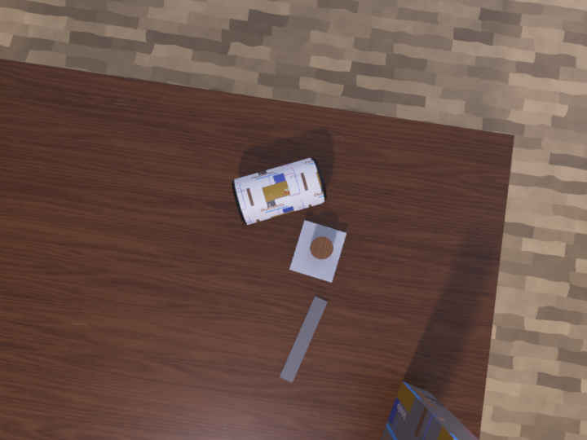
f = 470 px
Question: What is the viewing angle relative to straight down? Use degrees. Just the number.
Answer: 5

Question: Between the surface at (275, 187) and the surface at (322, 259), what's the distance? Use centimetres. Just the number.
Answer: 12.7

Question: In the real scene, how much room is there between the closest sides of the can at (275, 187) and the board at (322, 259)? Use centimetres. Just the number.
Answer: 1.8

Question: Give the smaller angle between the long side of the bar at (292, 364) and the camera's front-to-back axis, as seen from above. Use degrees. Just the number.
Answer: 22

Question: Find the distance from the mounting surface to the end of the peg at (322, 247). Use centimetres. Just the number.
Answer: 2.5

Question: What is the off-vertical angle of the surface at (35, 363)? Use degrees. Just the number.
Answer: 90

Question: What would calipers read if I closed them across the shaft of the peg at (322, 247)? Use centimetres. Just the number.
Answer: 3.2

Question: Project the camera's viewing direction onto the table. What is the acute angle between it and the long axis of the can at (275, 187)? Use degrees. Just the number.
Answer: 72

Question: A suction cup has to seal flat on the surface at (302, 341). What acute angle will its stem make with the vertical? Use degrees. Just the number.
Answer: 0

